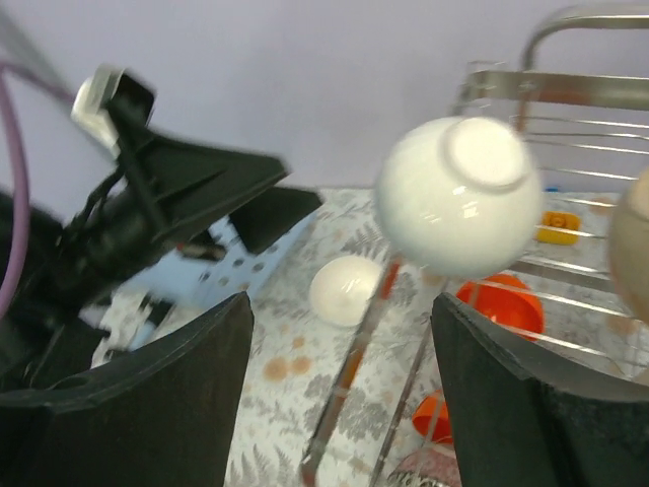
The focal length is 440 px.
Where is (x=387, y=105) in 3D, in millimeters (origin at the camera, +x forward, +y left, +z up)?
(667, -97, 211)

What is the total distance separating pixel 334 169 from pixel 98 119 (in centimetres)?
55.3

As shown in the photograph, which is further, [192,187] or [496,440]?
[192,187]

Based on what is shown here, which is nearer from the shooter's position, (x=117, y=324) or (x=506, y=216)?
(x=506, y=216)

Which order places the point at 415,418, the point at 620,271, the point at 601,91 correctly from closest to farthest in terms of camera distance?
the point at 620,271
the point at 601,91
the point at 415,418

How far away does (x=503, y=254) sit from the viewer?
272mm

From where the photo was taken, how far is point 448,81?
23.97 inches

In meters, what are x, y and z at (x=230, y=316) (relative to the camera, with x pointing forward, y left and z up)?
(0.124, 0.026, -0.020)

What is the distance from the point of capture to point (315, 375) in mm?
655

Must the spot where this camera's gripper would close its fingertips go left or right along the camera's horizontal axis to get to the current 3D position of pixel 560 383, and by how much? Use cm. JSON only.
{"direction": "right", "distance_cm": 3.4}

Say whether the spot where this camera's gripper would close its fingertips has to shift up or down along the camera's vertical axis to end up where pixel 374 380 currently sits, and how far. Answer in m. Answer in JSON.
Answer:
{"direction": "down", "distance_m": 0.178}

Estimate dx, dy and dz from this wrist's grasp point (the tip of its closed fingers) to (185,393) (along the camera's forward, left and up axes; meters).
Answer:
(-0.060, 0.034, -0.010)

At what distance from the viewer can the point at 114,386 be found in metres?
0.073

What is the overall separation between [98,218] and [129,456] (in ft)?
0.889

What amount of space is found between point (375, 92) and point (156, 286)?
47.8 cm

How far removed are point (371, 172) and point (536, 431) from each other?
2.477ft

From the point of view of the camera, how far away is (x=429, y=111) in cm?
65.9

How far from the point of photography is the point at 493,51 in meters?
0.555

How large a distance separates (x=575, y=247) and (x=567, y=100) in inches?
14.15

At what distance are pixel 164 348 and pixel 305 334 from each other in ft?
2.017

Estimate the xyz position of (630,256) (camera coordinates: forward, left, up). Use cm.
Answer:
(23.3, -16.9, -0.7)

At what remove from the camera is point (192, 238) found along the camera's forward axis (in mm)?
294

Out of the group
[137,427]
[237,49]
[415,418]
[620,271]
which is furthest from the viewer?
[237,49]

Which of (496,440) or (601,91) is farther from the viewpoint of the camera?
(601,91)

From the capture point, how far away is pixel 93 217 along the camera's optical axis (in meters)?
0.307

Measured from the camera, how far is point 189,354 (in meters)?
0.093

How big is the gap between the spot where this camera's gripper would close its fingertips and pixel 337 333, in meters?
0.549
